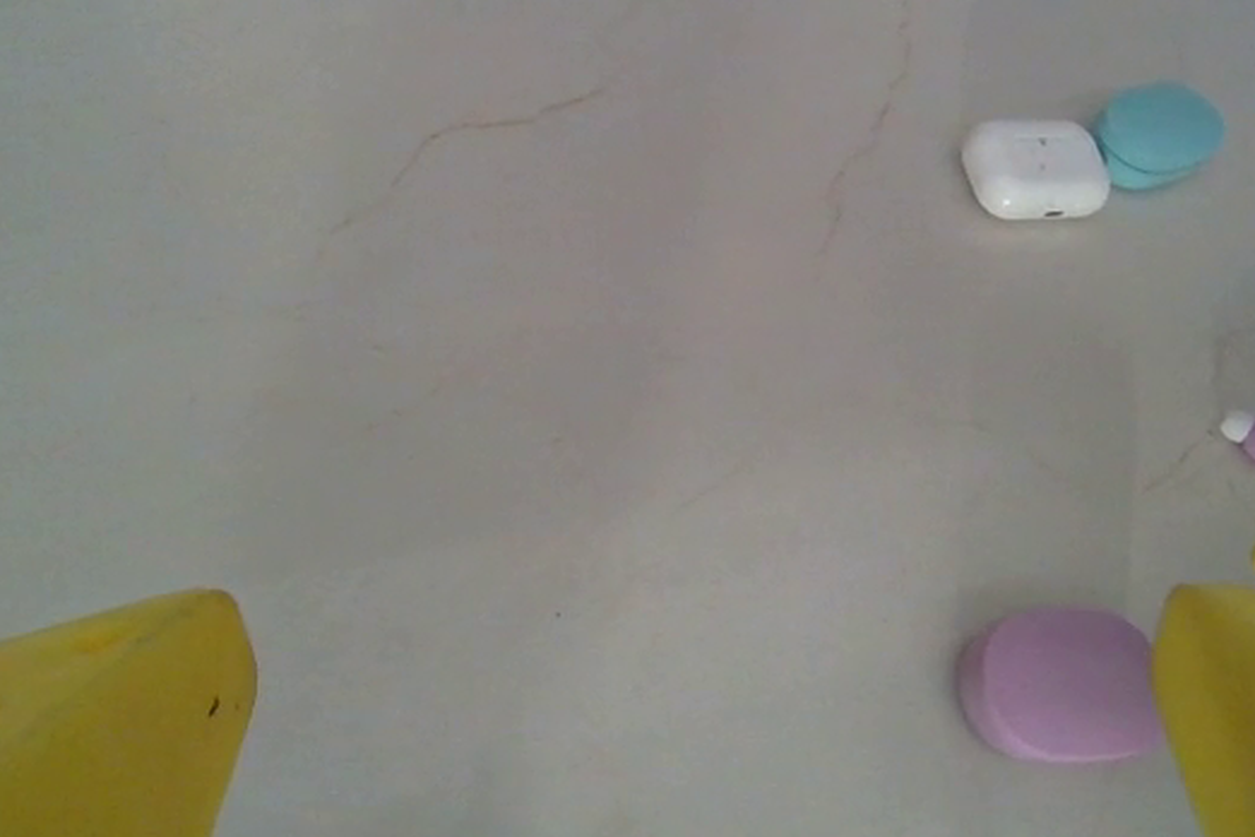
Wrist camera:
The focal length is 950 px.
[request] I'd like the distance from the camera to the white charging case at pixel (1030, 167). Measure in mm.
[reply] 376 millimetres
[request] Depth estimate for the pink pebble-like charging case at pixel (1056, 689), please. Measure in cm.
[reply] 27 centimetres
